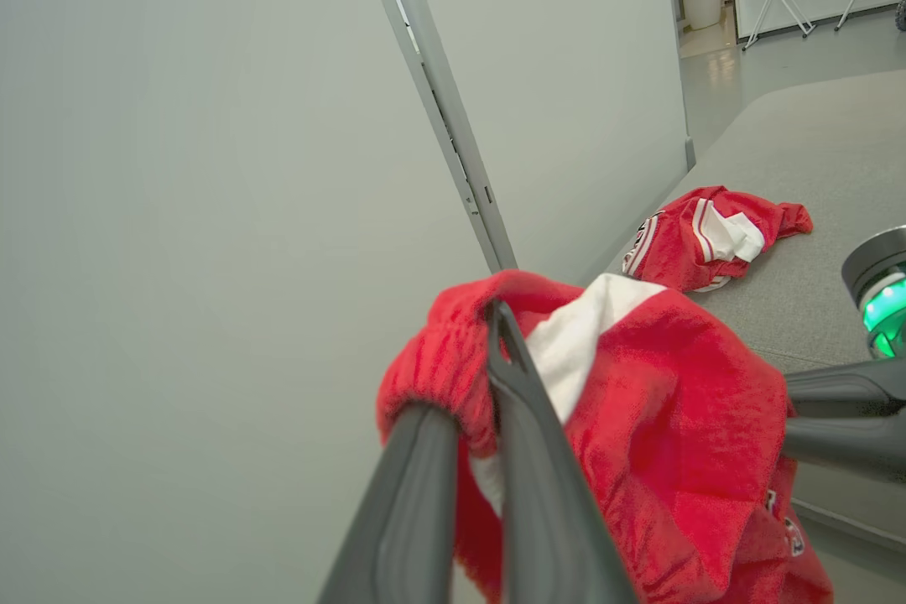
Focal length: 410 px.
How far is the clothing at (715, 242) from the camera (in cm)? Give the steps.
Actual span ≈ 12.3 cm
Edge pixels: (687, 194), (735, 277)
Span in pixels = √((735 − 687)² + (277 − 194)²) = 96 px
Distance from the camera = focal length × actual span ÷ span in pixels = 410 × 12.3 ÷ 96 = 52.5 cm
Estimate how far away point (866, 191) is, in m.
0.568
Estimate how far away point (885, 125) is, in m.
0.707
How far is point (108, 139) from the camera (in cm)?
41.5
